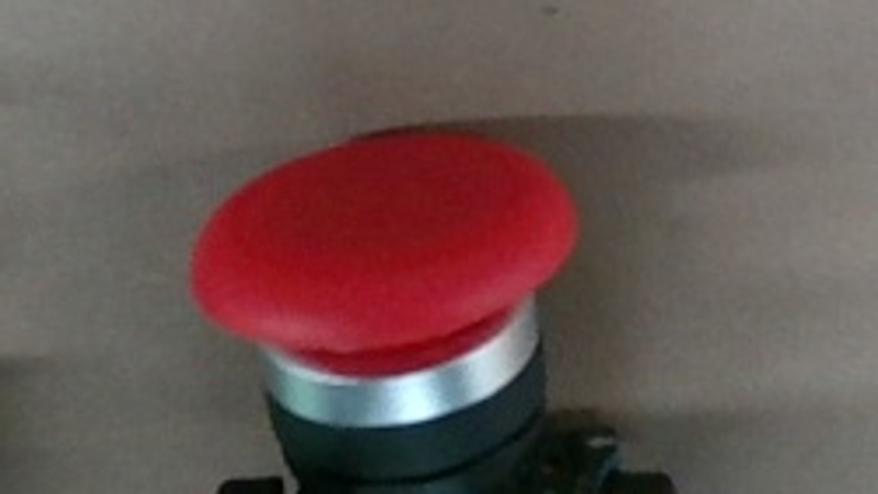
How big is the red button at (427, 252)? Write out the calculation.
Physical size: about 3.9 cm
Opposite edges: (194, 252), (568, 252)
Apparent size = 568 - 194 = 374 px
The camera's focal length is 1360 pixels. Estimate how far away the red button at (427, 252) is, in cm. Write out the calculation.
Depth = focal length * physical size / apparent size = 1360 * 3.9 / 374 = 14.2 cm
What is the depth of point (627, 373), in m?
0.17
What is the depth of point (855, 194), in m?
0.16
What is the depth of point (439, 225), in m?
0.14
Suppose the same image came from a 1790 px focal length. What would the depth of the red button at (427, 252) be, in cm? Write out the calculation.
Depth = focal length * physical size / apparent size = 1790 * 3.9 / 374 = 18.7 cm
